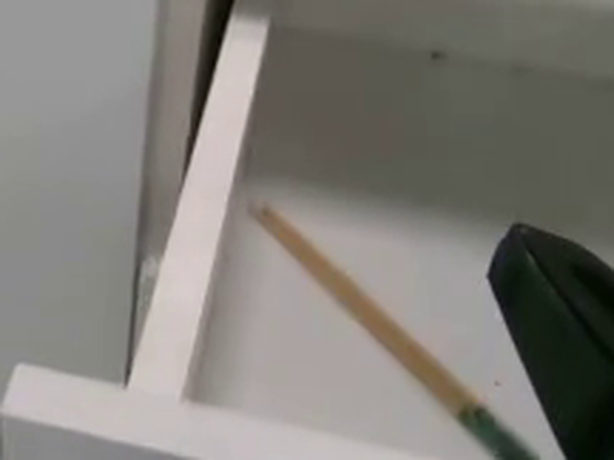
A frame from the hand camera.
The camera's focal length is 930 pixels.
> How far away from the viewer does the point at (200, 188) sit?
~15.3 in
> Give me the range from the camera to the point at (348, 26).
~25.9 in
> 40 in — is the point at (422, 214) closer than that to the camera? True or false?
True
> Checking: how far is the point at (186, 95) from my camera right now?
~17.6 in
